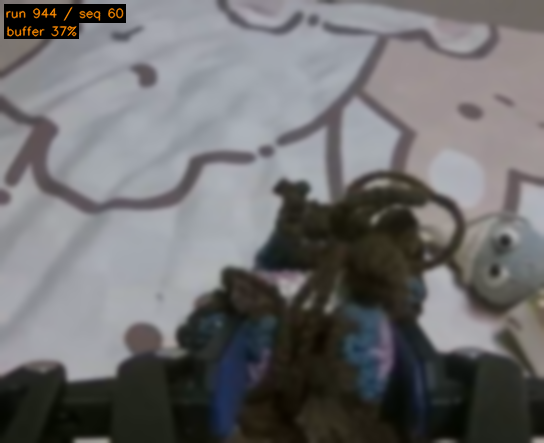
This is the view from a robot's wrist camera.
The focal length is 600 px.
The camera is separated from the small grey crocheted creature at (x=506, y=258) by 322 millimetres.
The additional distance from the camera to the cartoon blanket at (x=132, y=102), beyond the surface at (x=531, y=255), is 130 millimetres.
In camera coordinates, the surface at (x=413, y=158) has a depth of 434 millimetres.
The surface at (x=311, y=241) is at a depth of 150 millimetres.
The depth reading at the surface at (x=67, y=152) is 398 millimetres.
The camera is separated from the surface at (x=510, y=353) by 318 millimetres.
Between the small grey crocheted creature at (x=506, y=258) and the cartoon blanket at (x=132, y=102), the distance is 300 millimetres.
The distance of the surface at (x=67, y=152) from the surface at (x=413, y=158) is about 252 millimetres.
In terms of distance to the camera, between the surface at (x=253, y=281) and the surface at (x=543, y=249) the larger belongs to the surface at (x=543, y=249).
